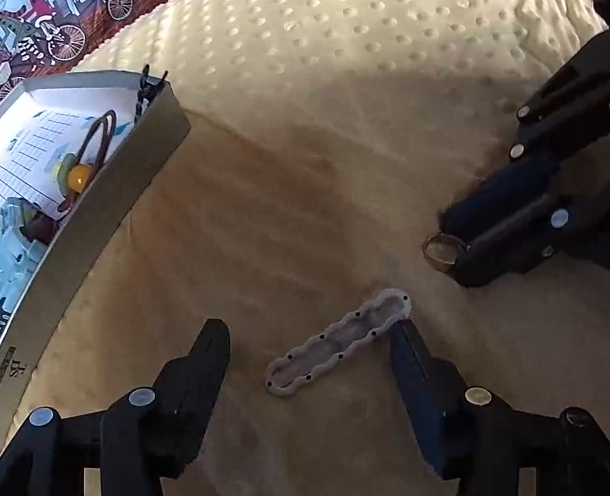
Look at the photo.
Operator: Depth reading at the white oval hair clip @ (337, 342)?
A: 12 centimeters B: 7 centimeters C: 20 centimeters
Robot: A
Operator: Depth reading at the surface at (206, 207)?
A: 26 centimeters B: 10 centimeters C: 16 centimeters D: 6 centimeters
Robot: C
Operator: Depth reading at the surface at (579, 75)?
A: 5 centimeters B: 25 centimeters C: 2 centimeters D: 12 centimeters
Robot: D
